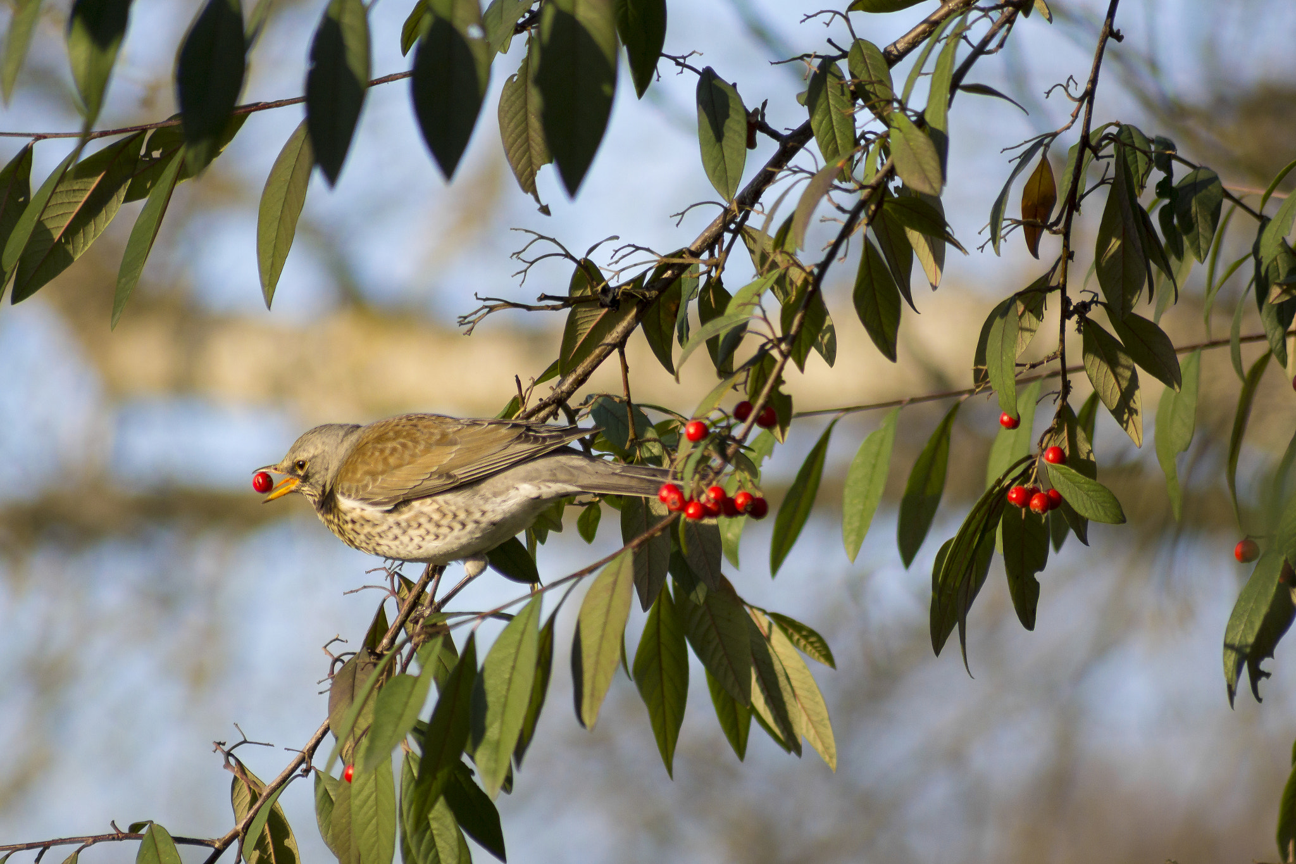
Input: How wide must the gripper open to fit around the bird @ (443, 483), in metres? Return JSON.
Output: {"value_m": 0.096}
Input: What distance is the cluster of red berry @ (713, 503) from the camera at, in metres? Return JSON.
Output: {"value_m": 0.597}
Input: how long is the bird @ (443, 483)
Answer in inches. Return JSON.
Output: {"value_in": 10.4}
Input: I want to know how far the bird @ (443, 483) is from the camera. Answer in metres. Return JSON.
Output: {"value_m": 0.869}
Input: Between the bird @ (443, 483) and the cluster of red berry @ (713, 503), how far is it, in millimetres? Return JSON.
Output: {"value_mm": 317}
